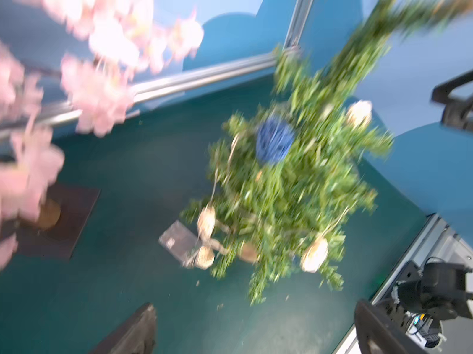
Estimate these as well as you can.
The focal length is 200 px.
In this wrist-cam shot, is the blue ball at <274, 139> right of the fingers?
Yes
Forward distance along the gripper's axis, fingertips to the blue ball at <274, 139> (meters)? Leave out the unit.
0.086
In image space from the wrist cam, does the gripper go up or down toward the blue ball at <274, 139>?
up
